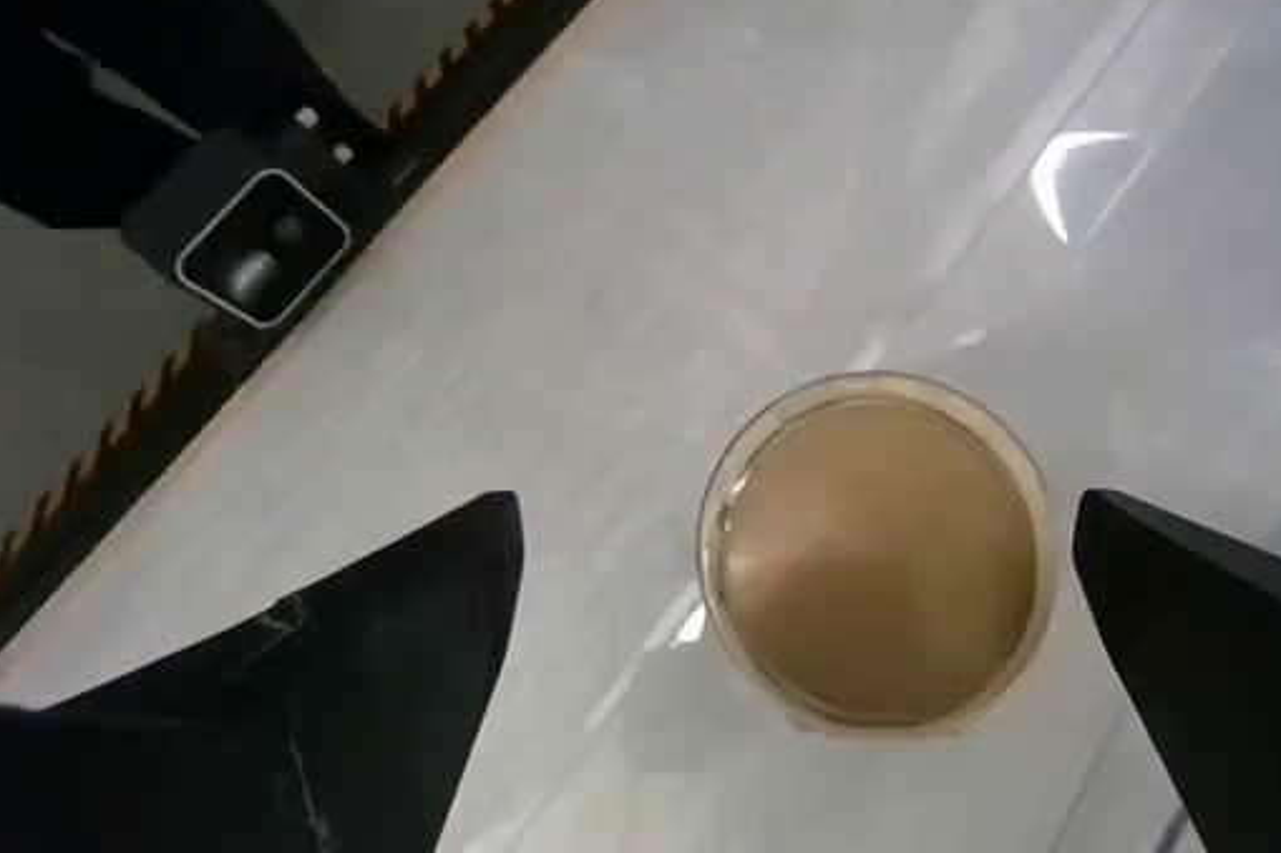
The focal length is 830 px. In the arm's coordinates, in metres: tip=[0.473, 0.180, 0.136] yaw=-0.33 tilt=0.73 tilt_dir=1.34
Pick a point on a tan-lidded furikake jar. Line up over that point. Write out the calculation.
Tan-lidded furikake jar: at (877, 547)
Spot straight below the gripper: (819, 572)
Gap right in the picture: about 0.009 m
Gap up in the picture: about 0.003 m
Picture right, in the arm's axes = (cos(yaw), sin(yaw)) = (cos(-0.33), sin(-0.33)) = (0.946, -0.324)
Picture up, in the arm's axes = (-sin(yaw), cos(yaw)) = (0.324, 0.946)
Move = gap right * picture right + gap up * picture up = 0.009 * (0.946, -0.324) + 0.003 * (0.324, 0.946) = (0.009, 0.000) m
New position = tip + move = (0.473, 0.180) + (0.009, 0.000) = (0.482, 0.180) m
Distance to move = sqrt(0.009^2 + 0.000^2) = 0.009 m
Lined up already (within 0.02 m)? 0.009 < 0.02, so yes
